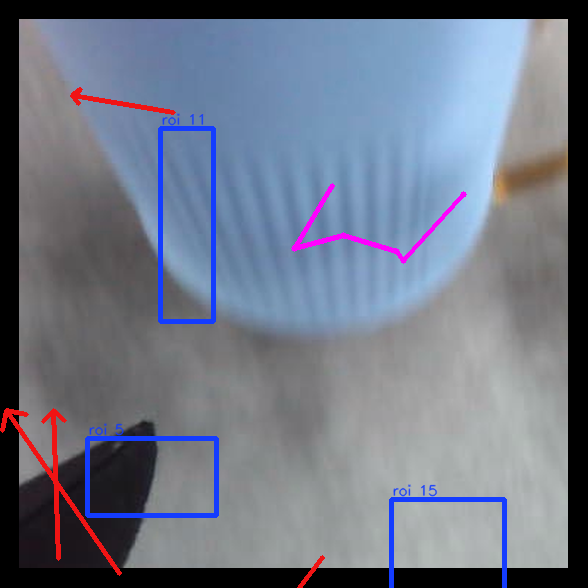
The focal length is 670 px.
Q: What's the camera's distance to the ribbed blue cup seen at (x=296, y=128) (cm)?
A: approx. 9.2 cm
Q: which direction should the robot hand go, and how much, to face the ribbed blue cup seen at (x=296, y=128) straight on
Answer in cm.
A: left by 1.2 cm / up by 6.2 cm
